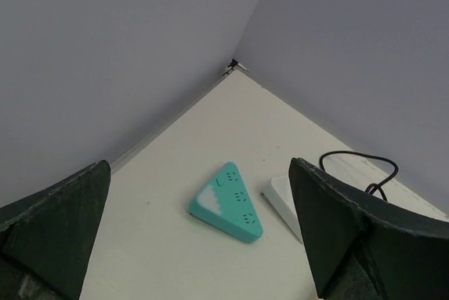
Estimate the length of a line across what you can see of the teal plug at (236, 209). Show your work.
Physical size ≈ 12.7 cm
Edge pixels: (207, 183), (262, 232)
Apparent size = √((262 − 207)² + (232 − 183)²) = 74 px
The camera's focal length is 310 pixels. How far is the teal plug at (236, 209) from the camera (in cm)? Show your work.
Depth = focal length × physical size ÷ apparent size = 310 × 12.7 ÷ 74 = 53.2 cm
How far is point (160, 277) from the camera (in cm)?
45.5
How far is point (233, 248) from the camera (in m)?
0.521
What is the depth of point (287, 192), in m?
0.581
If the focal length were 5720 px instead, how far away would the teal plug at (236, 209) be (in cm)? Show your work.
Depth = focal length × physical size ÷ apparent size = 5720 × 12.7 ÷ 74 = 981.7 cm
